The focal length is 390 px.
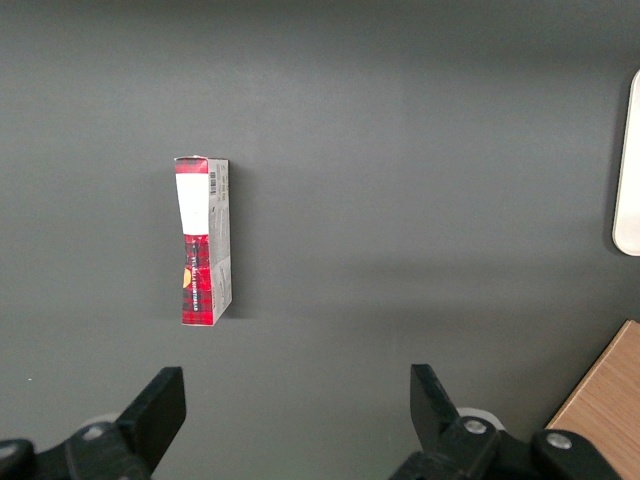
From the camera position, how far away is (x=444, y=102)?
507mm

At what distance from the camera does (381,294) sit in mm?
562

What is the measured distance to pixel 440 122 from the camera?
51.1cm

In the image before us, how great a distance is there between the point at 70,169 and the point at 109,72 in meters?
0.140

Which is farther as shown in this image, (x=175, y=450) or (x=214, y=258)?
(x=175, y=450)

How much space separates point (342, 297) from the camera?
563 millimetres

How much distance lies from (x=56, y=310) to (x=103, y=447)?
0.584 metres

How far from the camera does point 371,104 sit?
1.666 feet

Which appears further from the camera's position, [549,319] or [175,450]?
[175,450]

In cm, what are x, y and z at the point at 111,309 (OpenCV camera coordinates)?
(-30.8, 9.4, 56.2)

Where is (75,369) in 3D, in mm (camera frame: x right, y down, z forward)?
(-374, 188, 583)

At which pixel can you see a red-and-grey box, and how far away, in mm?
(203, 240), 454 mm

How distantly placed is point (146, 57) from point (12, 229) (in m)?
0.304

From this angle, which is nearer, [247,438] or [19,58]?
[19,58]

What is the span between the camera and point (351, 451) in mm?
615

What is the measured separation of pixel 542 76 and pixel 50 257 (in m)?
0.714

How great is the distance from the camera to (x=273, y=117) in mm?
510

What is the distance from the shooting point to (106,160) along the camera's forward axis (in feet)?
1.704
